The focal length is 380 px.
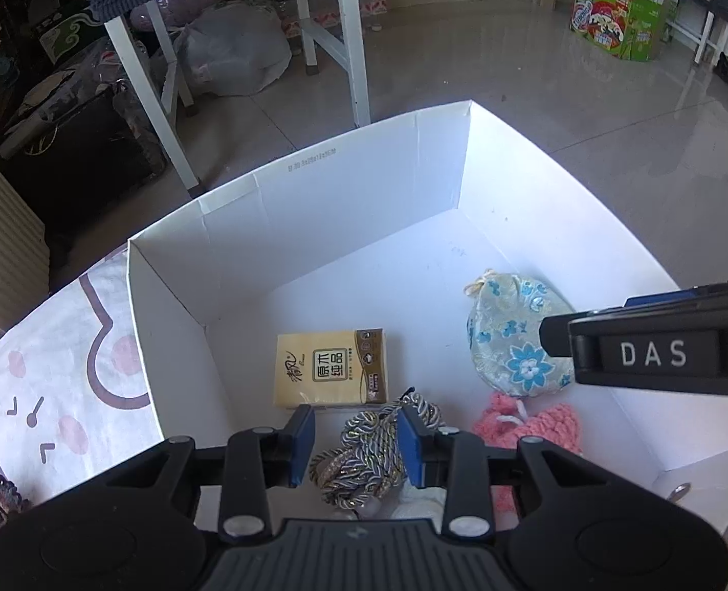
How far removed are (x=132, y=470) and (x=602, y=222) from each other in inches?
9.85

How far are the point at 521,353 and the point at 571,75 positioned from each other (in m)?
1.03

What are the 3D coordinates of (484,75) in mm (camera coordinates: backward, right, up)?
(-820, 304, 565)

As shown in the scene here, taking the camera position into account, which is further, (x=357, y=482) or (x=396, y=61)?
(x=396, y=61)

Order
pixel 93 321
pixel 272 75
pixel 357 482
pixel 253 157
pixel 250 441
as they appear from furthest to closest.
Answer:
pixel 272 75 > pixel 253 157 > pixel 93 321 > pixel 357 482 > pixel 250 441

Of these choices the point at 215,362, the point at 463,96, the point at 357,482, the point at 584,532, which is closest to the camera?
the point at 584,532

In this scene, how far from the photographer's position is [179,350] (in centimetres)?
20.8

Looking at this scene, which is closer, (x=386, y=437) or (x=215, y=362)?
(x=386, y=437)

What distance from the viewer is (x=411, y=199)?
308 millimetres

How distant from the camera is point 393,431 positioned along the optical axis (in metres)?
0.21

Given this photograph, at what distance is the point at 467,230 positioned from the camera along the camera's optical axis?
33.1 centimetres

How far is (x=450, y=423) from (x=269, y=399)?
0.421 feet

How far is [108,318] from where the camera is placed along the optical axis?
31.2 cm

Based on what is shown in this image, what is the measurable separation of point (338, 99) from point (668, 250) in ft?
2.43

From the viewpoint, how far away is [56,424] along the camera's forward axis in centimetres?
25.6

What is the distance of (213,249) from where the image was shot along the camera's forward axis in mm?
243

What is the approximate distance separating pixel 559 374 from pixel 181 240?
0.26 metres

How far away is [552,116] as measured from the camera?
0.71m

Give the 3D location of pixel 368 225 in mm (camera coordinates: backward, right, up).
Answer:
(-307, 3, 57)

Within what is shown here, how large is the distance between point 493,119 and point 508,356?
0.543 feet

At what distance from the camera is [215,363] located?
27.8 centimetres

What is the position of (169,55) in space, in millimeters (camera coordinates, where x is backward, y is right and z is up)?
(-677, -446, 575)
